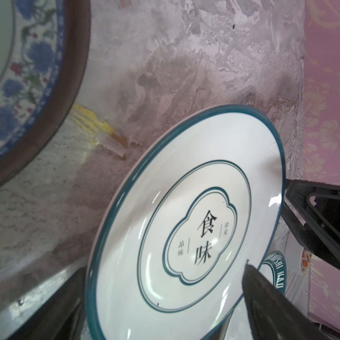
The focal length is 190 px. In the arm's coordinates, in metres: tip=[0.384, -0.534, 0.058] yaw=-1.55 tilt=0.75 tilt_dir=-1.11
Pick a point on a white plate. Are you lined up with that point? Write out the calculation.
White plate: at (191, 182)
Where the gripper would land, going straight down: (141, 256)
Offset right in the picture ≈ 0.040 m
Offset up in the picture ≈ 0.034 m
Picture right, in the arm's axes = (cos(yaw), sin(yaw)) = (cos(-1.55), sin(-1.55)) = (0.021, -1.000)
Picture up, in the arm's axes = (-sin(yaw), cos(yaw)) = (1.000, 0.021)
Move = offset right × picture right + offset up × picture up = 0.040 × (0.021, -1.000) + 0.034 × (1.000, 0.021) = (0.035, -0.039) m
Target = tip + move = (0.384, -0.534) + (0.035, -0.039) = (0.419, -0.573) m
Distance to move = √(0.035² + (-0.039)²) = 0.052 m
Lined up (within 0.02 m)? 0.052 ≥ 0.02, so no
